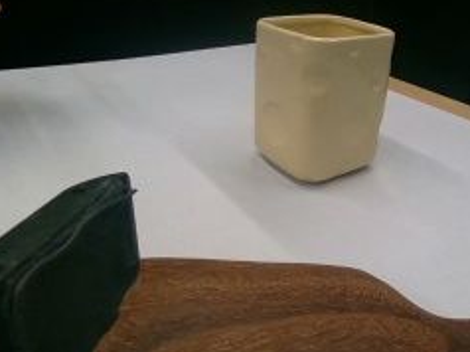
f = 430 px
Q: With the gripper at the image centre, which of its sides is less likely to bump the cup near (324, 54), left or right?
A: Left
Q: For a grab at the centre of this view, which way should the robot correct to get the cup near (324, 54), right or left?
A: Right
